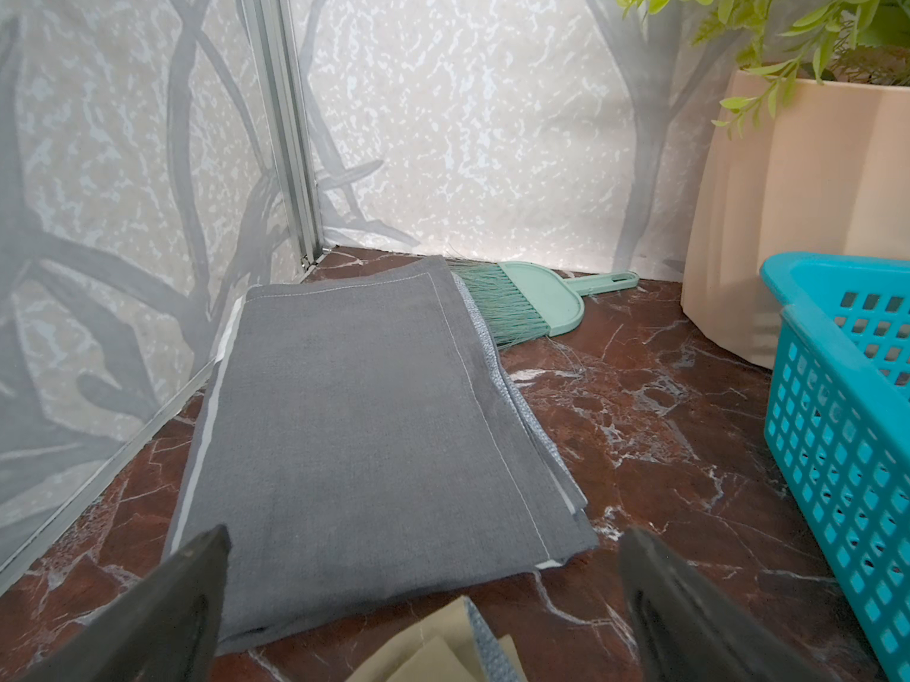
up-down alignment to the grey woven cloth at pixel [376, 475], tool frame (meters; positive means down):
0.085
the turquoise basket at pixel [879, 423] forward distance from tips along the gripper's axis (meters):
0.048
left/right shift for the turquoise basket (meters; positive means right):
0.163
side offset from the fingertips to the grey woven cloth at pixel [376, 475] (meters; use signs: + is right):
-0.024
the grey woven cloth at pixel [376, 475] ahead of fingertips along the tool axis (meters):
0.102
